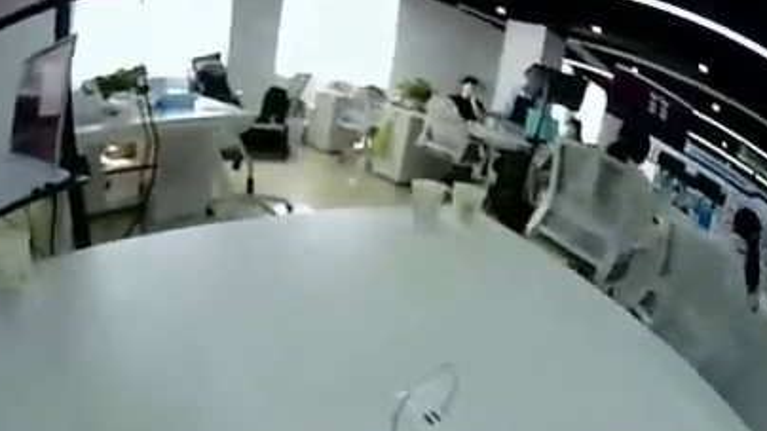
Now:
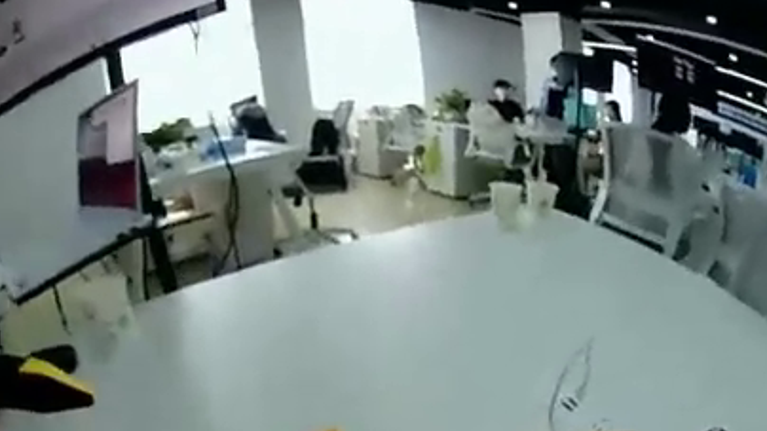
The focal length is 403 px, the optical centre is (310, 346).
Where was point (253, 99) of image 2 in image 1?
[216, 56]
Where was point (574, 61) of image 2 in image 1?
[547, 75]
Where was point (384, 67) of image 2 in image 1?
[357, 44]
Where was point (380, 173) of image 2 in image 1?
[329, 148]
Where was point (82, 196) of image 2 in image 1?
[13, 142]
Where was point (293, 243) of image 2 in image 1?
[225, 205]
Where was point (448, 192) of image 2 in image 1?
[393, 177]
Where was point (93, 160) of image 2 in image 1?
[28, 109]
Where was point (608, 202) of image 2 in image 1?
[548, 215]
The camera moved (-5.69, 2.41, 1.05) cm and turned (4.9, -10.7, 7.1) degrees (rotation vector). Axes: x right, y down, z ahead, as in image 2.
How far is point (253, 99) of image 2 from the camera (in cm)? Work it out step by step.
Match in image 1: (216, 56)
Lens distortion: too large to triangulate
Depth by eye ≈ 387.8 cm
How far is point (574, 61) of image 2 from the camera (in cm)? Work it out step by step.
Match in image 1: (547, 75)
Lens distortion: too large to triangulate
Depth by eye ≈ 225.6 cm
